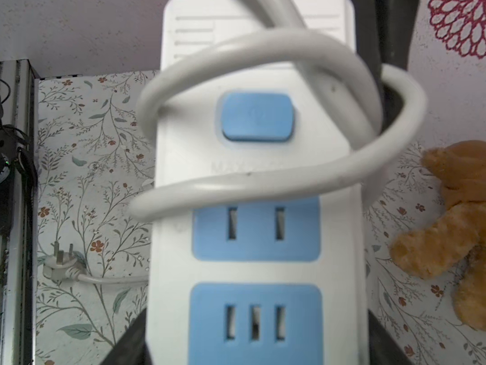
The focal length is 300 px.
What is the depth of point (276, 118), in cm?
7.9
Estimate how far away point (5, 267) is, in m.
0.361
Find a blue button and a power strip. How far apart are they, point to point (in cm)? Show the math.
Blue button: pixel (258, 118), depth: about 7.9 cm
Power strip: pixel (258, 311), depth: about 7.2 cm
Difference in the image plane: about 4.4 cm
Depth difference = 7.9 - 7.2 = 0.7 cm
Distance = sqrt(difference in the image plane^2 + depth difference^2) = sqrt(4.4^2 + 0.7^2) = 4.5 cm
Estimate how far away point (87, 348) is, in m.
0.314
